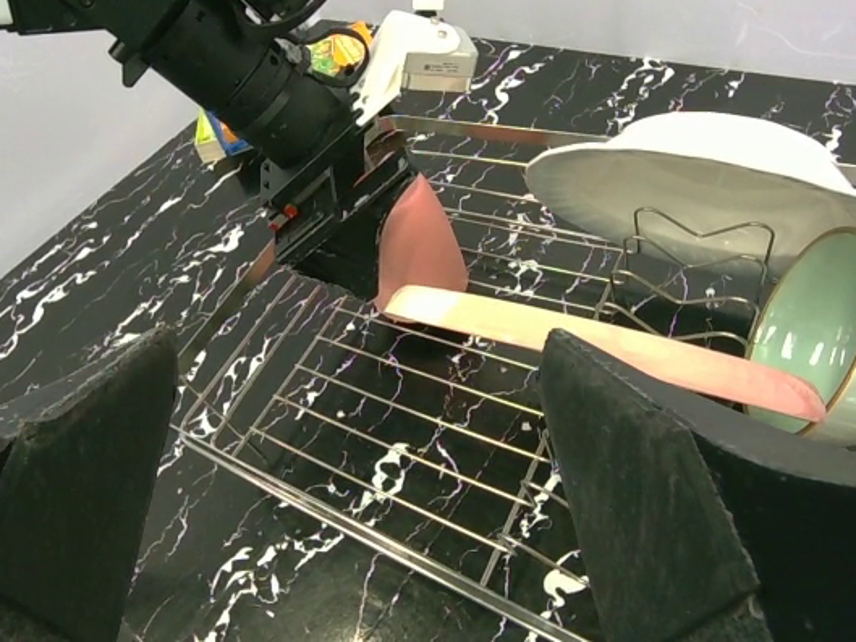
Prompt: If the photo were mistakenly rotated 180 degrees and then flipped left-to-right, which side of centre would the pale green bowl @ [814, 319] be on, left or right?
Response: right

Prompt: If the frame stays fixed, which way must the picture move to put the pale green bowl @ [814, 319] in the centre, right or left?
Response: left

